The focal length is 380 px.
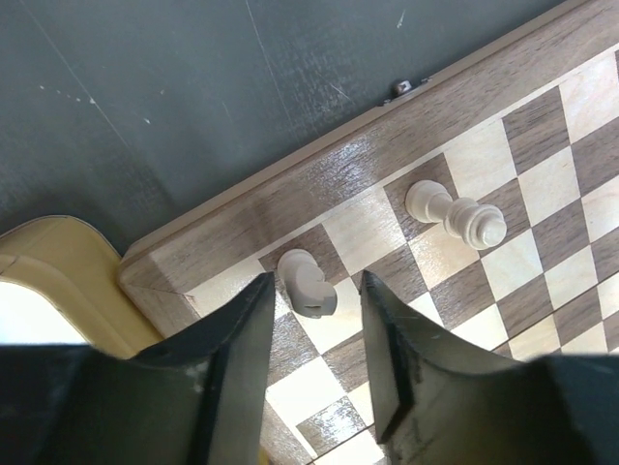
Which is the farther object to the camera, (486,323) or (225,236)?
(486,323)

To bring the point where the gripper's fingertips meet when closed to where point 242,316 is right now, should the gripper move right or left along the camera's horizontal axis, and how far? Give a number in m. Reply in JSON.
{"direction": "left", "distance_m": 0.020}

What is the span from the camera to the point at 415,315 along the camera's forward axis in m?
0.10

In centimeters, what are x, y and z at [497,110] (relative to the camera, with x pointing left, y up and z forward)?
(-8.0, 5.3, 16.3)

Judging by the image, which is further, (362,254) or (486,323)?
(486,323)

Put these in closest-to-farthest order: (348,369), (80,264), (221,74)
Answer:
(80,264) → (221,74) → (348,369)

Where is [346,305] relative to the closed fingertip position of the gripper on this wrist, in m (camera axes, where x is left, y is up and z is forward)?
(-0.014, -0.015, 0.027)

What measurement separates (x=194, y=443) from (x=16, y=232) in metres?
0.13

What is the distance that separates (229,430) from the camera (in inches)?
2.92

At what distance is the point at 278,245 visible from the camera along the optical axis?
0.16 meters

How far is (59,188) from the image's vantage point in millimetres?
154

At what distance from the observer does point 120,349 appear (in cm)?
13.0

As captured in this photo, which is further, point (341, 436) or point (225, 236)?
point (341, 436)

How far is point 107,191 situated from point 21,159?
32 millimetres

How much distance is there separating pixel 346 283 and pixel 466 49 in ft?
0.40

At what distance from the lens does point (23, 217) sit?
154mm

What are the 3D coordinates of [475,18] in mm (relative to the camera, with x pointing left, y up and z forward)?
(-74, 99, 173)

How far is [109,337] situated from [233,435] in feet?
0.24

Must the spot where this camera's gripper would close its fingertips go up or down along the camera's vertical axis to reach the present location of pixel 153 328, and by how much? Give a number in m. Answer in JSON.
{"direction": "down", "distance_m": 0.021}

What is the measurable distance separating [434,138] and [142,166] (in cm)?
12.4

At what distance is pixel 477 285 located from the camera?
19.2 centimetres

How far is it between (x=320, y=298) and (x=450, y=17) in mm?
139

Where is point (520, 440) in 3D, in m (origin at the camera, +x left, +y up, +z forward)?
(-0.020, -0.020, 0.036)

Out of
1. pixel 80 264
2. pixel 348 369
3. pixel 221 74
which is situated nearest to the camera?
pixel 80 264

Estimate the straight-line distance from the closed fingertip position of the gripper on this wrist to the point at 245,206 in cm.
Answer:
4.1

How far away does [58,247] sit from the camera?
5.17 inches

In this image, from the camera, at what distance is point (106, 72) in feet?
0.47
